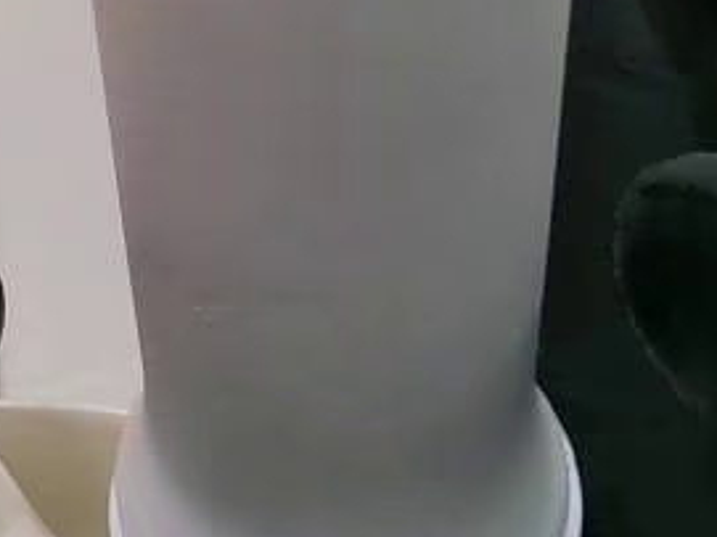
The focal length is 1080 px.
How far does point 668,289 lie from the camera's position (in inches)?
3.65

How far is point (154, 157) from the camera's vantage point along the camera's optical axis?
3.04 inches

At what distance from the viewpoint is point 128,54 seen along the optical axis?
75 mm

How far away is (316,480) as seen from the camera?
8.8 centimetres

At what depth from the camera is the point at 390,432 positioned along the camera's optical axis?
8.6 cm

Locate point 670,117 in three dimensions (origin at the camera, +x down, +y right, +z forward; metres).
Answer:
(-0.040, 0.081, 0.287)

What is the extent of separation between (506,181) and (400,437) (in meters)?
0.022

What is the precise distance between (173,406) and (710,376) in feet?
0.141

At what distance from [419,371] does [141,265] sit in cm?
2.3

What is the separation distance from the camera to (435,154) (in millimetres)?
76

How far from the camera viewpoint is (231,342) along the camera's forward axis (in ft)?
0.265

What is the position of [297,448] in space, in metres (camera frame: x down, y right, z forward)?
(0.014, -0.005, 0.086)

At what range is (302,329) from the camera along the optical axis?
80 millimetres

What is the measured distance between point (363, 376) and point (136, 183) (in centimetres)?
2.3

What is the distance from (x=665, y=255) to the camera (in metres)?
0.092

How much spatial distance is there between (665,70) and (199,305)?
10.11 inches

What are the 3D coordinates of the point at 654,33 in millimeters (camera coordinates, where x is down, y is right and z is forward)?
(-72, 89, 328)

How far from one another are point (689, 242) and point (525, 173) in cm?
1.5
